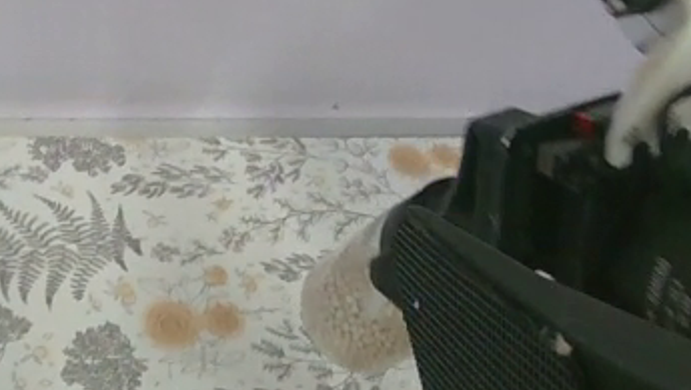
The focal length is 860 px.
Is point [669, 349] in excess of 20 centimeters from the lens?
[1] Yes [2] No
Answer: 2
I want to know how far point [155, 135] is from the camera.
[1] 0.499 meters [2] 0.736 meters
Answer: 2
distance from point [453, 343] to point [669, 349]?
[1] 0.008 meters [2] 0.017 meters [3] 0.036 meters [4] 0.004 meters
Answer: 3
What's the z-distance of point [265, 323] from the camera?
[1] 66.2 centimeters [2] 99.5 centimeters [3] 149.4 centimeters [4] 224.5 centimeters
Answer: 1
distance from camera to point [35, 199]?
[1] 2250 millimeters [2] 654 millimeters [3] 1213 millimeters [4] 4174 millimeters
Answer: 2
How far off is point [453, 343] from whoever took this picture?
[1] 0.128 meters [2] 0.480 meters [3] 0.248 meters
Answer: 1
